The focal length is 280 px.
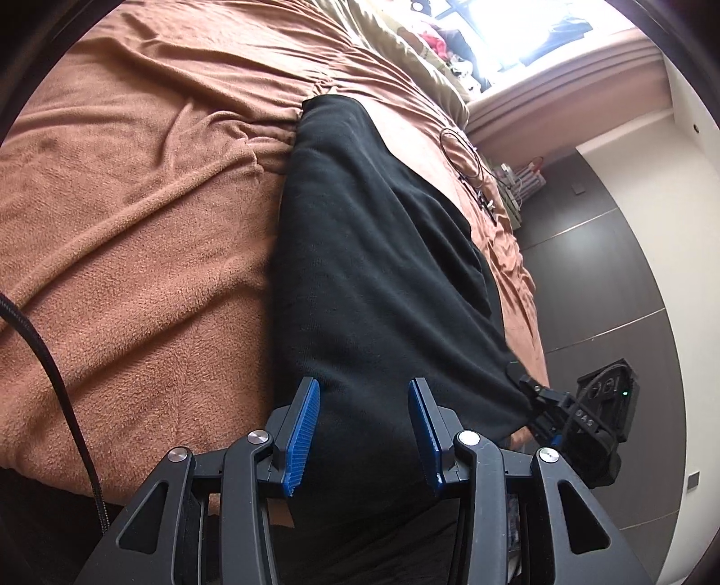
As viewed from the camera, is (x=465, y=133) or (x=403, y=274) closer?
(x=403, y=274)

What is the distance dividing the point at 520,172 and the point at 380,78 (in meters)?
1.53

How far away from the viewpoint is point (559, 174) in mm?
1427

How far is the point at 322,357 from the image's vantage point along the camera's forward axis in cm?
13.2

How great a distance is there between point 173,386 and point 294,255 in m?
0.10

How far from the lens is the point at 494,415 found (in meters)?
0.16

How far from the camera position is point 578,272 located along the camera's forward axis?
127.5 cm

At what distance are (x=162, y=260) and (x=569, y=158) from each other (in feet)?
7.66

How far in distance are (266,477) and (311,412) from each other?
40mm

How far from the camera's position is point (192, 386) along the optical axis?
0.11 meters

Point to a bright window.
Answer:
(530,32)

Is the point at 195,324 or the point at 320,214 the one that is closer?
the point at 195,324

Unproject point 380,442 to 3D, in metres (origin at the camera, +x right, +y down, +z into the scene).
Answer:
(0.009, 0.061, 0.121)

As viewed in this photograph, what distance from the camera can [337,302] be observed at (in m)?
0.14

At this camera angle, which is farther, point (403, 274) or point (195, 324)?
point (403, 274)

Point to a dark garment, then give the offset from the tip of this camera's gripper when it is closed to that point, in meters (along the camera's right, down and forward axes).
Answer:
[373, 252], offset (0.008, -0.072, 0.038)

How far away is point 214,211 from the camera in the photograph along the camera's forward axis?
0.15 metres

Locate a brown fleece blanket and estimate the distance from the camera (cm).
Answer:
(135, 216), 10.5 cm

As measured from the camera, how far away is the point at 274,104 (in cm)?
22.5

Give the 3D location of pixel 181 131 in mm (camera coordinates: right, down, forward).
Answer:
(-129, -130, 134)

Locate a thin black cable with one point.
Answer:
(468, 157)
